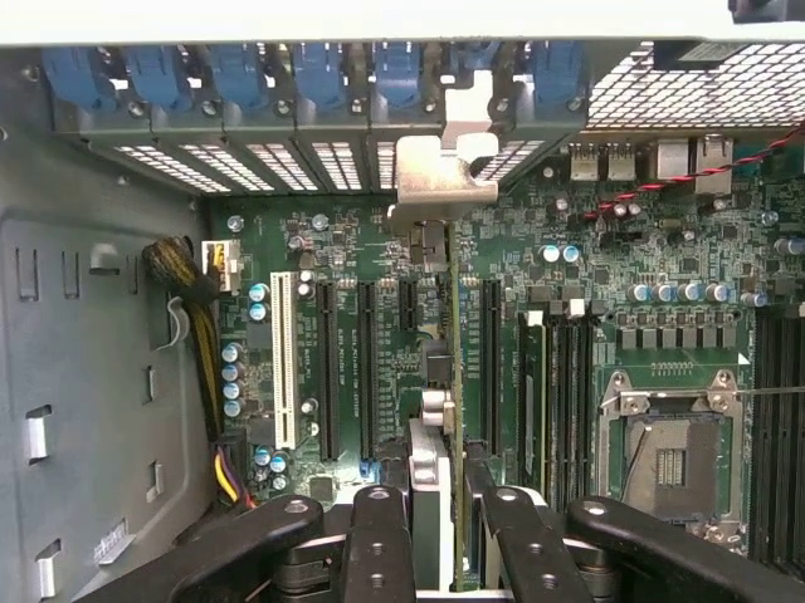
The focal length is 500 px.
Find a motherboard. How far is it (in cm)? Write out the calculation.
Location: (608, 314)
Endpoints: (222, 338), (761, 358)
Span in the image = sqrt((761 - 222)^2 + (358 - 338)^2) = 539 px
True span ≈ 27.7 cm
Distance from the camera = focal length * true span / span in the image = 500 * 27.7 / 539 = 25.7 cm
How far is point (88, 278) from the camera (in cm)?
15.4
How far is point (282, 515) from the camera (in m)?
0.097
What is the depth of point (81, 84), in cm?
12.4
